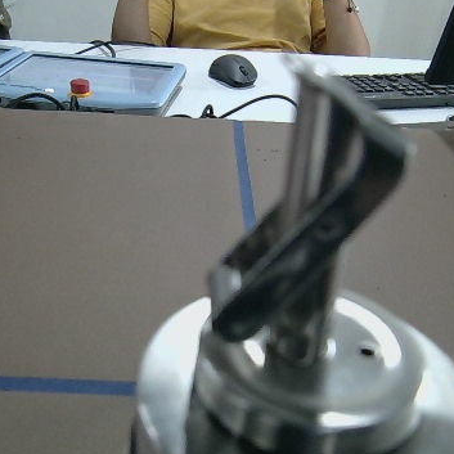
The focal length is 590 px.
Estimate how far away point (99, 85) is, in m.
0.943
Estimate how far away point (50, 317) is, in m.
0.359
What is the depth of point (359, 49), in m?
1.382
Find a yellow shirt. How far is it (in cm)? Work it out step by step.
Position in the image: (203, 5)
Endpoints: (149, 8), (322, 8)
Span in the image = 322 - 149 = 173 px
True span ~ 41.7 cm
Distance = focal length * true span / span in the image = 590 * 41.7 / 173 = 142.2 cm
